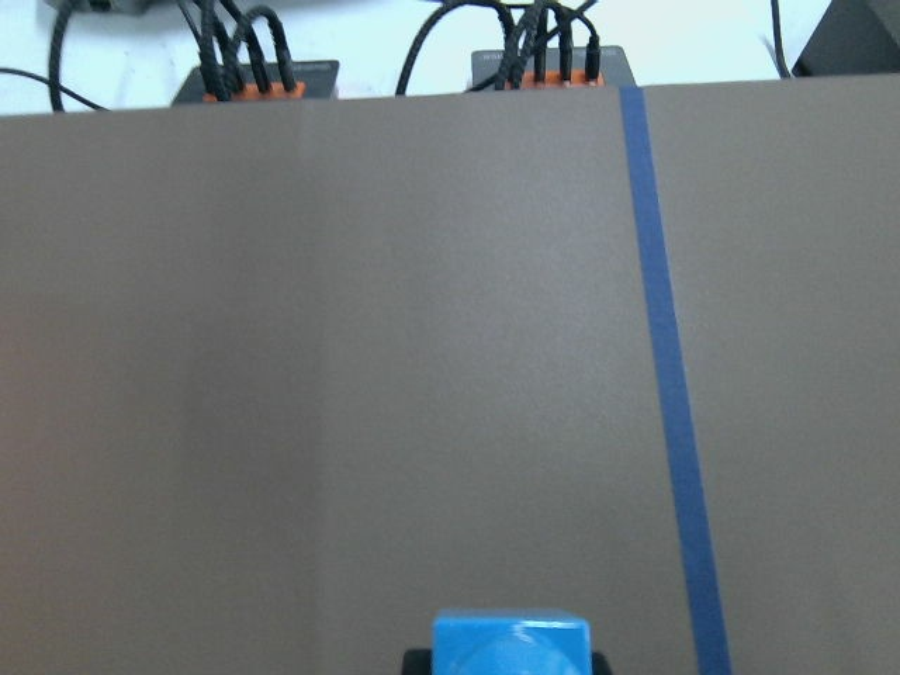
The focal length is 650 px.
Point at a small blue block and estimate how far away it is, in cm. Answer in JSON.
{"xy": [476, 640], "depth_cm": 12.9}
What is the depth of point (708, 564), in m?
0.206
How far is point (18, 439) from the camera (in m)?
0.229
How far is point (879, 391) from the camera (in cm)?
22.5
